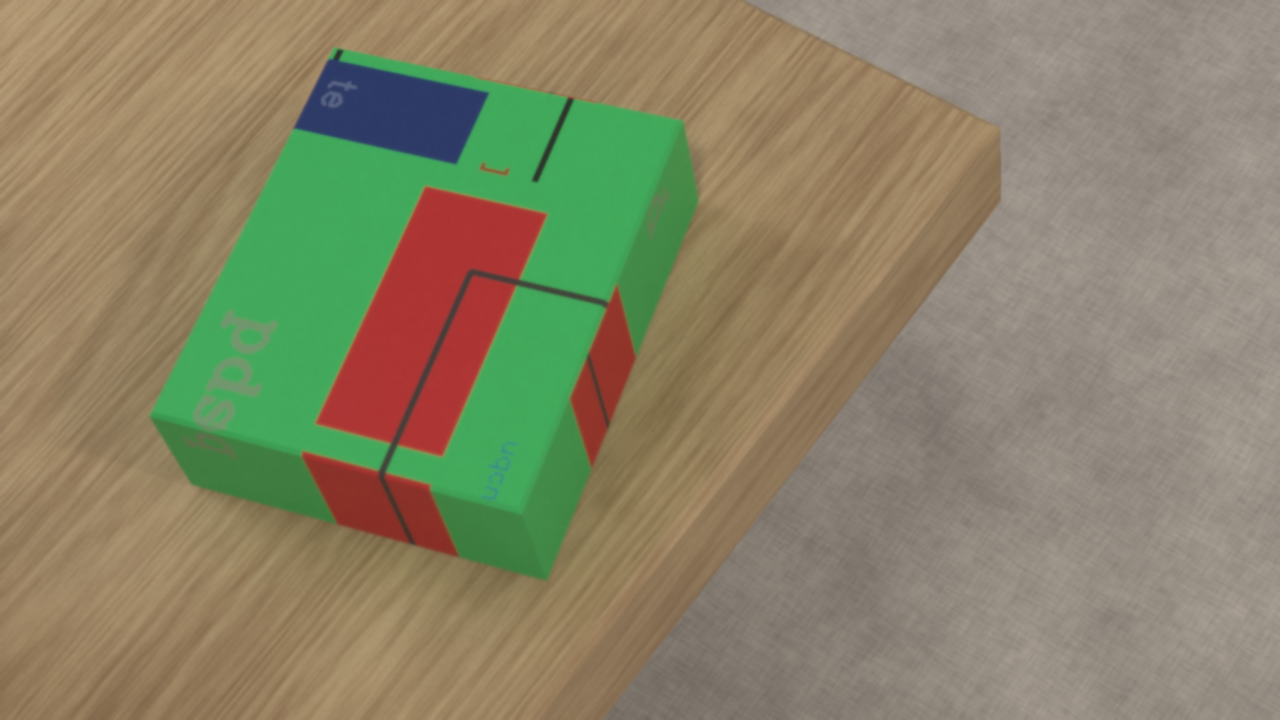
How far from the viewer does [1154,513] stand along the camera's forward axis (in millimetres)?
1438

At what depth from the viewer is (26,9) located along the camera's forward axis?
0.523m

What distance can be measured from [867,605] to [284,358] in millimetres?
1028

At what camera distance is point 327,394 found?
429 millimetres

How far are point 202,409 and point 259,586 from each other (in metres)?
0.036

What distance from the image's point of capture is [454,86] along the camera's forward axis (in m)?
0.461

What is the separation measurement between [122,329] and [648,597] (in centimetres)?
12.1

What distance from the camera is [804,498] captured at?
4.835ft

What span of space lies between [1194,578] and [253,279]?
1057mm

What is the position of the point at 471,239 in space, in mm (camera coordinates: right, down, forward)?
(-31, -22, 442)

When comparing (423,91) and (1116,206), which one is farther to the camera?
(1116,206)

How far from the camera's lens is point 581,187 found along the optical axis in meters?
0.445

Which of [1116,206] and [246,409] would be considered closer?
[246,409]

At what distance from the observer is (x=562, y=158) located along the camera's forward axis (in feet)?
1.473

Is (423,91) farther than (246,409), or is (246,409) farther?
(423,91)

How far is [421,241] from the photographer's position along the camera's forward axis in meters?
0.444

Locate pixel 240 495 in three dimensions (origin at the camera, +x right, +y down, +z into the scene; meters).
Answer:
(-0.075, 0.025, 0.451)

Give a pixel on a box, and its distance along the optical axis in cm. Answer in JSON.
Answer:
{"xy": [433, 309], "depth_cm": 43.6}
